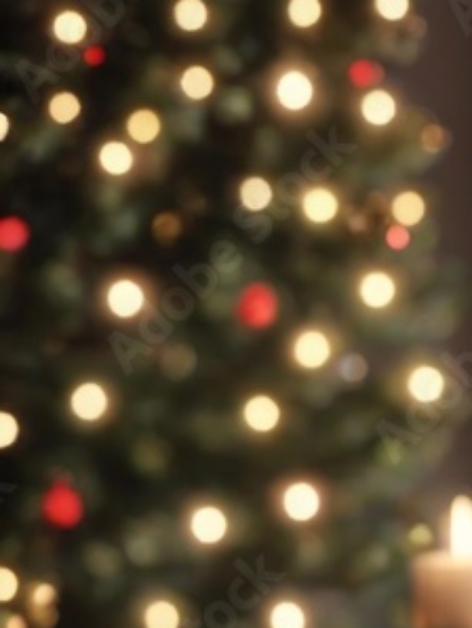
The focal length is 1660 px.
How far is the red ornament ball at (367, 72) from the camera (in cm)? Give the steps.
Endpoints: (348, 73), (383, 73)
True size ≈ 5.4 cm
Size in pixels = 383 − 348 = 35 px
Depth = focal length × true size / size in pixels = 1660 × 5.4 / 35 = 256.1 cm
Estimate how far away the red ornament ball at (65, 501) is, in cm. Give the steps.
Endpoints: (63, 480), (63, 528)
True size ≈ 6.8 cm
Size in pixels = 528 − 480 = 48 px
Depth = focal length × true size / size in pixels = 1660 × 6.8 / 48 = 235.2 cm
